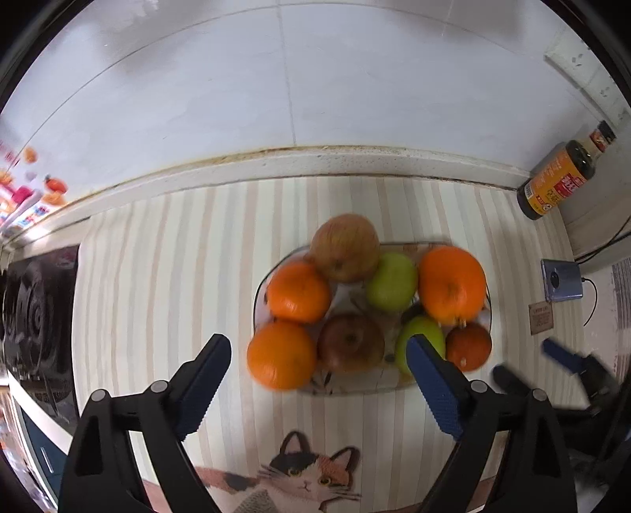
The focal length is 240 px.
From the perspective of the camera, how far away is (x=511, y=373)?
11.5 cm

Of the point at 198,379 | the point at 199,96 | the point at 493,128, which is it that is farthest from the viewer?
the point at 493,128

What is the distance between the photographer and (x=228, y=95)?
18.6 centimetres

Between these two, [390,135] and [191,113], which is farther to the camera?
[390,135]

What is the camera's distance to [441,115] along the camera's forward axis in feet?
0.703

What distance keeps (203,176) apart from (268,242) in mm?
138

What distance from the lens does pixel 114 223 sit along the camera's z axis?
1.001 ft

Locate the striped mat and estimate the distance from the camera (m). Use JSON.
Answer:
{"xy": [158, 276], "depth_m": 0.281}

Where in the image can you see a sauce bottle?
(560, 180)

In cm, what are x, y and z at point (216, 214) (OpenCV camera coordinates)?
(-13.7, -7.3, 30.3)

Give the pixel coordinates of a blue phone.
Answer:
(562, 280)

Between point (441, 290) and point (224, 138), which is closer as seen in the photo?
point (441, 290)

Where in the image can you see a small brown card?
(541, 319)

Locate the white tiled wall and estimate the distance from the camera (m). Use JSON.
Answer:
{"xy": [316, 79], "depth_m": 0.179}

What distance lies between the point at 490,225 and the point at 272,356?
346 millimetres

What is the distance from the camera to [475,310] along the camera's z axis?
197 millimetres

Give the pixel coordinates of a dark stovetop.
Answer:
[36,324]

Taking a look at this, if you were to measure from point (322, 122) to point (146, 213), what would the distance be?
29.5 cm

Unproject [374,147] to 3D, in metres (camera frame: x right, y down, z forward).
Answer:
(0.072, -0.155, 0.279)

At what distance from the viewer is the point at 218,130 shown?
0.761 ft

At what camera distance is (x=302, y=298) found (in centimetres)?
21.6

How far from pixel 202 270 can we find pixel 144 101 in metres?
0.220

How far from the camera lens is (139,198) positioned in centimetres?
30.9
